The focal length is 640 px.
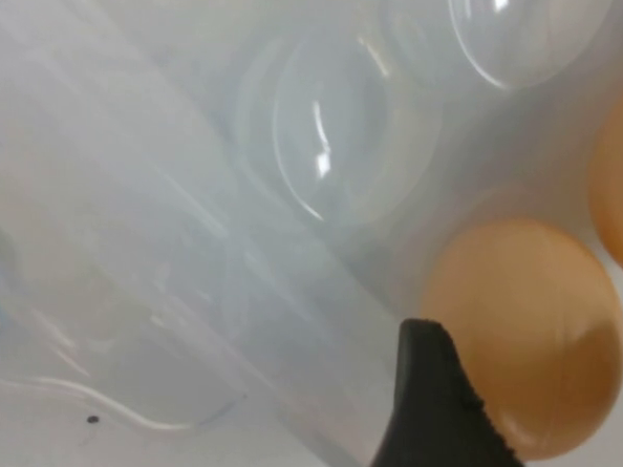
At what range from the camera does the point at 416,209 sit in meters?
0.170

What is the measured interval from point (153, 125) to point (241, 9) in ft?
0.120

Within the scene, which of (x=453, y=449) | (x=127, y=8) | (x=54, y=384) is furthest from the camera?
(x=54, y=384)

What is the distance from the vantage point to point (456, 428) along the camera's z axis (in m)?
0.075

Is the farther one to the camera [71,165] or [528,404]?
[71,165]

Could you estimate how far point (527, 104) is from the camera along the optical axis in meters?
0.161

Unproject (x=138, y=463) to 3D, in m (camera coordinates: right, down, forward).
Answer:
(-0.054, 0.072, 0.200)

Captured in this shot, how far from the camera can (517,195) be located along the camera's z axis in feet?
0.557

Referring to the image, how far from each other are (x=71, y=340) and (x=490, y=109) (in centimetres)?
13.2

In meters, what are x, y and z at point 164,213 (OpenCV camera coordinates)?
(-0.040, -0.005, 0.172)

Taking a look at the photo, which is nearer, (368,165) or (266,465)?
(368,165)

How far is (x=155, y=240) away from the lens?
0.574 feet

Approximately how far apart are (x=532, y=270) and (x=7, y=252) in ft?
0.441

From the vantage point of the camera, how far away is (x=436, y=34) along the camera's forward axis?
15.4 centimetres

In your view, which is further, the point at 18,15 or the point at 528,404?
the point at 18,15

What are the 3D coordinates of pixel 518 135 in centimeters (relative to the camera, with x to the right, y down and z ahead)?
(5.3, -2.5, 16.4)

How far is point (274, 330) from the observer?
0.185 metres

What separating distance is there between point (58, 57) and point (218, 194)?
5.1 cm

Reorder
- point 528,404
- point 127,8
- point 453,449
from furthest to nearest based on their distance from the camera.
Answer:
point 127,8, point 528,404, point 453,449

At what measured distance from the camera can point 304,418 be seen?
197 millimetres

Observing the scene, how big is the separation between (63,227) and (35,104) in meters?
0.033

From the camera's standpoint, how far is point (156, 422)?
19.5 centimetres

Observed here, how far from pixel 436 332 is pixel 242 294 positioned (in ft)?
0.274
